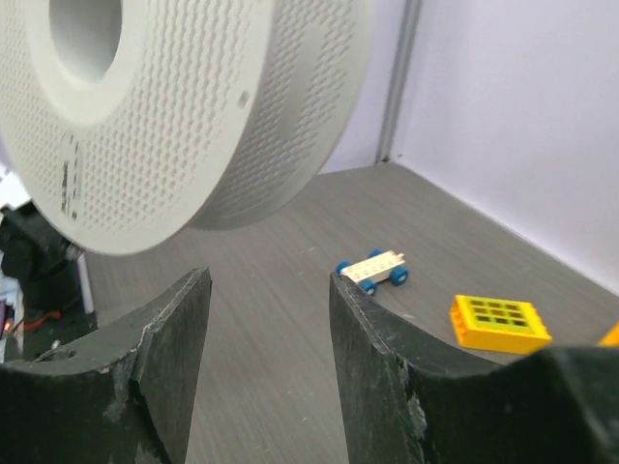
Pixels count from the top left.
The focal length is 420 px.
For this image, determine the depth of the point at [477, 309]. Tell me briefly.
Somewhere near 547mm.
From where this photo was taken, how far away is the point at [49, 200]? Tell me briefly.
The point at [49, 200] sits about 197mm away.
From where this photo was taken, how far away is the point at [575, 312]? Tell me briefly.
Roughly 614mm from the viewpoint.
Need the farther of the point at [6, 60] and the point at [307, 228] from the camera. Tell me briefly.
The point at [307, 228] is farther.
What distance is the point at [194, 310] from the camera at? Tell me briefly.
The depth is 120mm.
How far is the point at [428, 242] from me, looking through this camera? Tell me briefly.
Somewhere near 735mm.
